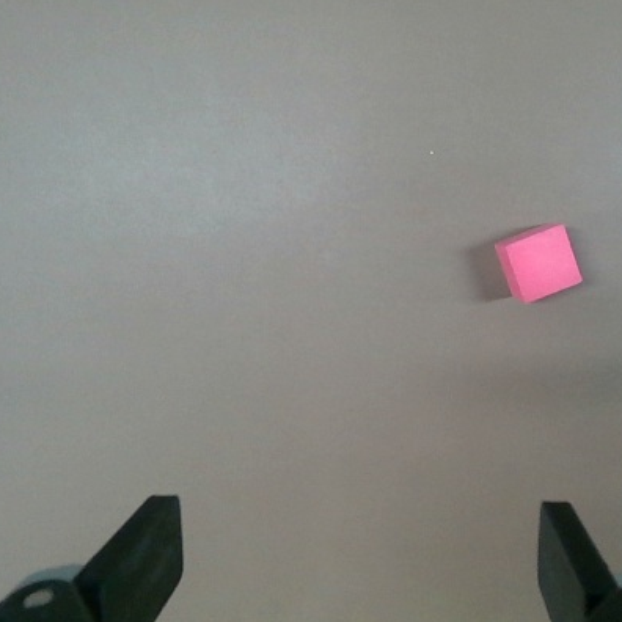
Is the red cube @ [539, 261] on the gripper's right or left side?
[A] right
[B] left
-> [A] right
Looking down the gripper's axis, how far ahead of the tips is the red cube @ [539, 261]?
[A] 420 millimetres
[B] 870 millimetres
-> [A] 420 millimetres
